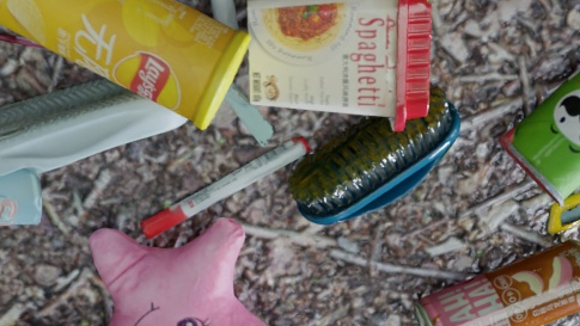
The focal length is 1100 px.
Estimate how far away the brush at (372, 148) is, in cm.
84.8
